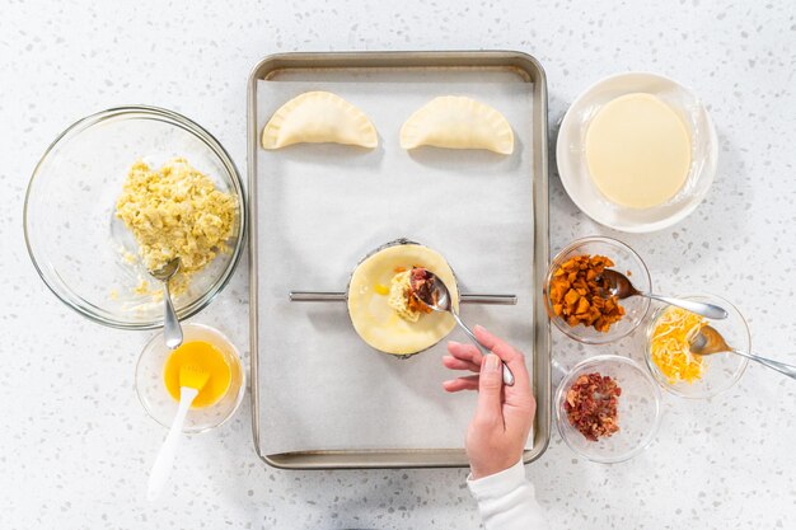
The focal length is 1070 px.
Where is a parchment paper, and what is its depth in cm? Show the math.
Location: (363, 220)
Edges: (319, 449), (444, 83)
Apparent size = sqrt((444 - 319)**2 + (449 - 83)**2) = 387 px
Real size ~ 42.6 cm
Depth = focal length * real size / apparent size = 1070 * 42.6 / 387 = 117.8 cm
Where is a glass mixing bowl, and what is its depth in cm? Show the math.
Location: (93, 224)
Edges: (90, 318), (149, 107)
Apparent size = sqrt((149 - 90)**2 + (318 - 107)**2) = 219 px
Real size ~ 24.0 cm
Depth = focal length * real size / apparent size = 1070 * 24.0 / 219 = 117.3 cm
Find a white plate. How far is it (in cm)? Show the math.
Location: (580, 168)
Edges: (557, 160), (717, 145)
Apparent size = sqrt((717 - 557)**2 + (160 - 145)**2) = 161 px
Real size ~ 17.8 cm
Depth = focal length * real size / apparent size = 1070 * 17.8 / 161 = 118.3 cm
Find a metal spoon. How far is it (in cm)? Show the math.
Location: (628, 290)
Edges: (600, 277), (726, 317)
Apparent size = sqrt((726 - 600)**2 + (317 - 277)**2) = 132 px
Real size ~ 14.3 cm
Depth = focal length * real size / apparent size = 1070 * 14.3 / 132 = 115.9 cm
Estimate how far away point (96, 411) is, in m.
1.203
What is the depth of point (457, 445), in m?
1.181
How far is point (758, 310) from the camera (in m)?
1.217
